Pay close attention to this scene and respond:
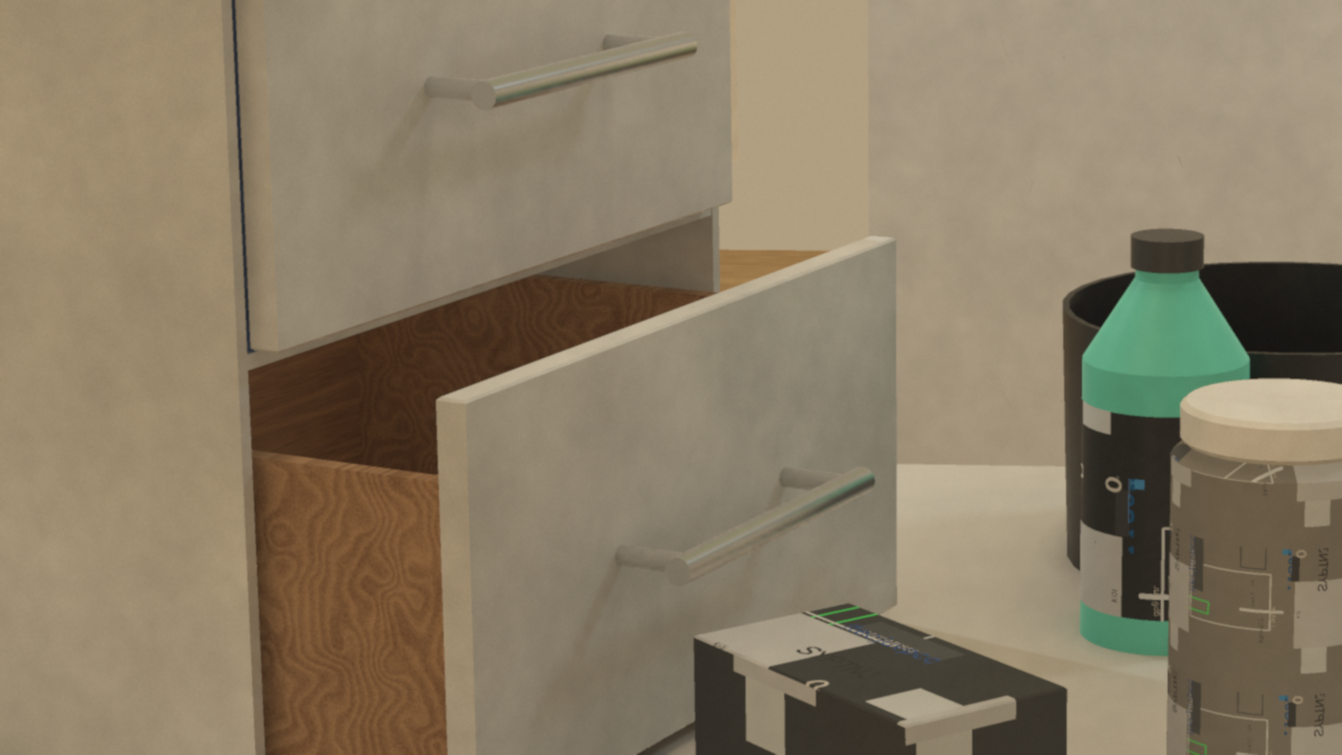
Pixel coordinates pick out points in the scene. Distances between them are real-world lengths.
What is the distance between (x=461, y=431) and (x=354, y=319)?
92mm

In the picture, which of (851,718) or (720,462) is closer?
(851,718)

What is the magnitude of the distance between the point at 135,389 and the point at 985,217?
1.637m

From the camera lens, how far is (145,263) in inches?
49.61

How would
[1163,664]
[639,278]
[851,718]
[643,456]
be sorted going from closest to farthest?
1. [851,718]
2. [643,456]
3. [1163,664]
4. [639,278]

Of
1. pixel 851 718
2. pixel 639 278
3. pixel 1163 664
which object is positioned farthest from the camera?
pixel 639 278

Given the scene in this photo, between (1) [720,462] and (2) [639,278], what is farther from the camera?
(2) [639,278]

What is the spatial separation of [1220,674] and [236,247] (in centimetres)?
37.5

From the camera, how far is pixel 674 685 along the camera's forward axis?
53.52 inches

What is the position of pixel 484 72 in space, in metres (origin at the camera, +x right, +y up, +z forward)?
(-0.070, 0.115, 1.345)

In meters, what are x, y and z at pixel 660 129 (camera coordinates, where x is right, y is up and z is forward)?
(-0.004, 0.102, 1.464)

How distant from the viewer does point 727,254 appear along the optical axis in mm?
5999

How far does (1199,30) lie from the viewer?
2791mm

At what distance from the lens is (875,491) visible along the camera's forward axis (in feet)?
4.899

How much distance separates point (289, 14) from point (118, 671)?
0.832 feet

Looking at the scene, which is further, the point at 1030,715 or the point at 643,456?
the point at 643,456

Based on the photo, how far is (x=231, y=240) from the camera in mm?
1239

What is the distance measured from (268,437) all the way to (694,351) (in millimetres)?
296

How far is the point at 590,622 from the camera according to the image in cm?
130.0

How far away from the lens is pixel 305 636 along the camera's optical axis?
4.172 ft

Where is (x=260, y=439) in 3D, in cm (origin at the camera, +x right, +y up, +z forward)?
(-18.1, -2.7, 156.9)

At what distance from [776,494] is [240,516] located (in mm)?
248

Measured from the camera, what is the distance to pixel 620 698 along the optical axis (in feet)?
4.347
